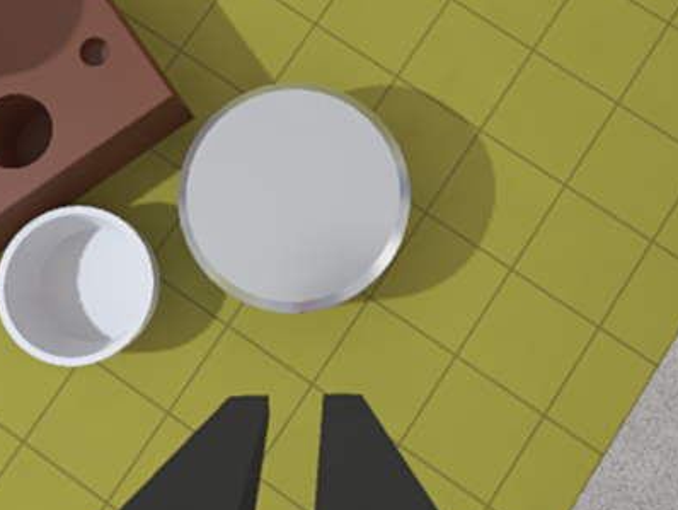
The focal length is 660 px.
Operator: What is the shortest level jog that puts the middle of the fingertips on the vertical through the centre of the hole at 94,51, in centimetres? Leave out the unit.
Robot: 13.6
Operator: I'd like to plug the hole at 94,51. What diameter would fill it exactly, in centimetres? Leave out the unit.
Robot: 1.1
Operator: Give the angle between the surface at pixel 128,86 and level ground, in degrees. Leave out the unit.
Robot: 0
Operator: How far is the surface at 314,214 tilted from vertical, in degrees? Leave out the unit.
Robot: 90
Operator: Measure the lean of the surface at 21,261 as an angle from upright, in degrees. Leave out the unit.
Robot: 7
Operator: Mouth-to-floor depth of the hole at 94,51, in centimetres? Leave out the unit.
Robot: 0.6
